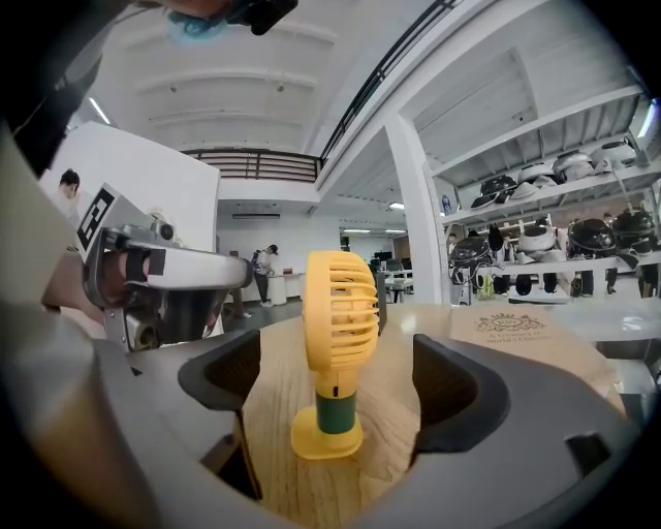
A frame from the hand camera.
Estimate how far from the lens the spot at (449, 154) is. Answer: Approx. 7 feet
Figure out whether the spot at (271, 390) or the spot at (263, 158) is nearer the camera. Answer: The spot at (271, 390)
Say how far the spot at (282, 398) is from the spot at (291, 250). Answer: Approx. 14 feet
Which object, the spot at (228, 170) or the spot at (291, 250), has more distance to the camera? Answer: The spot at (291, 250)
Checking: how far is the spot at (449, 223) from my camera right now? Answer: Approx. 4 feet
Distance of the spot at (282, 398) from camera < 0.3 feet? Answer: Nope
